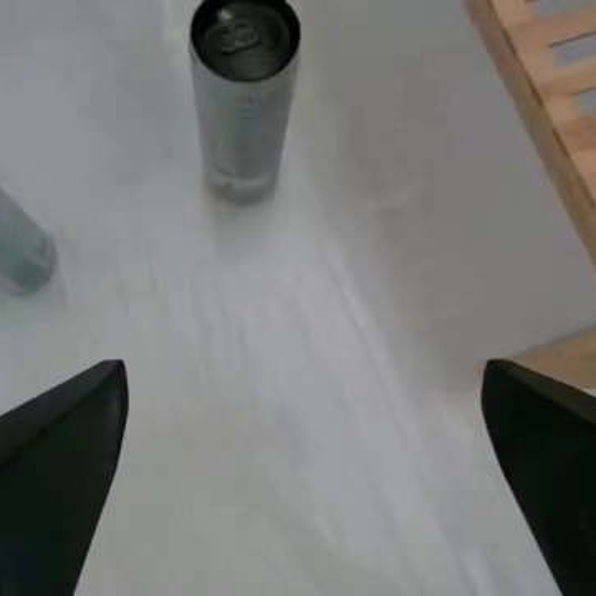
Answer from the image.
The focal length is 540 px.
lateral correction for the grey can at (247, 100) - 0.7 inches left
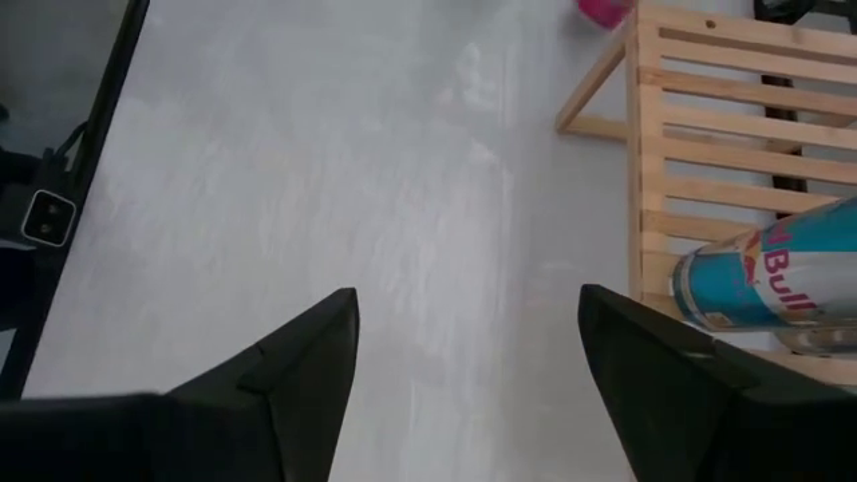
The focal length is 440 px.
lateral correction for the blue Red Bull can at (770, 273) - 5.6 inches right
